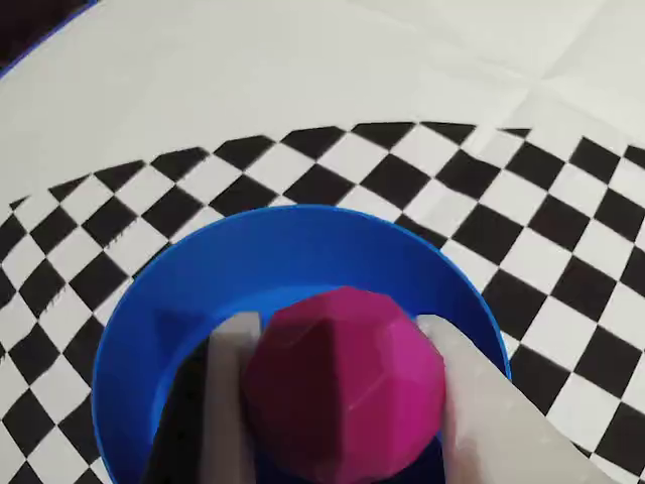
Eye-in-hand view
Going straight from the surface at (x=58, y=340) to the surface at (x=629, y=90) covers 0.28 m.
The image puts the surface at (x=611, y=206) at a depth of 0.20 m.
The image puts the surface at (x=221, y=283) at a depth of 0.17 m.
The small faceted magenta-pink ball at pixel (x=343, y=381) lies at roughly 0.08 m from the camera.
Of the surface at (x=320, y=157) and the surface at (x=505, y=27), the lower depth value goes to the surface at (x=320, y=157).
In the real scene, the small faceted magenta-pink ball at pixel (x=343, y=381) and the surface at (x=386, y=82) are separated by 0.19 m, point to point.
